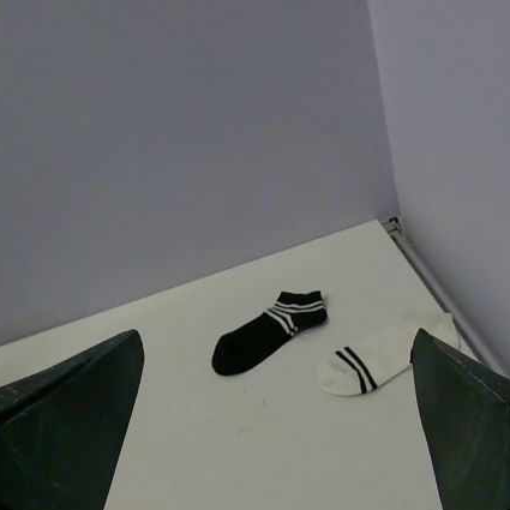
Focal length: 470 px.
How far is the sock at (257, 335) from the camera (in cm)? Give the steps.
Physical size ≈ 19.1 cm
Endpoints: (212, 364), (321, 296)
Size in the image = √((321 - 212)² + (364 - 296)²) = 128 px
Depth = focal length · physical size / size in the image = 470 · 19.1 / 128 = 70.1 cm
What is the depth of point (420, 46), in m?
0.538
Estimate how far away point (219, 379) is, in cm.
66.0
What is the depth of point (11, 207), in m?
0.727
